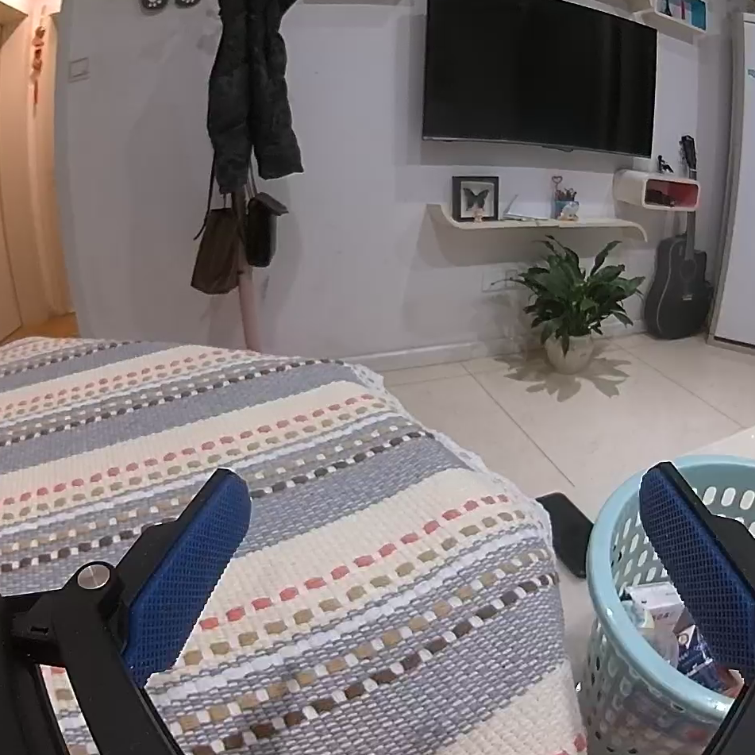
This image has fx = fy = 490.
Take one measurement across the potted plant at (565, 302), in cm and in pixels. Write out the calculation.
Physical size ≈ 43.1 cm
Edge pixels: (532, 325), (620, 265)
Size in the image = √((620 − 532)² + (325 − 265)²) = 107 px
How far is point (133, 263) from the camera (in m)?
1.49
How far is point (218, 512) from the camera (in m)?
0.09
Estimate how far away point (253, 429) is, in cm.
29.8
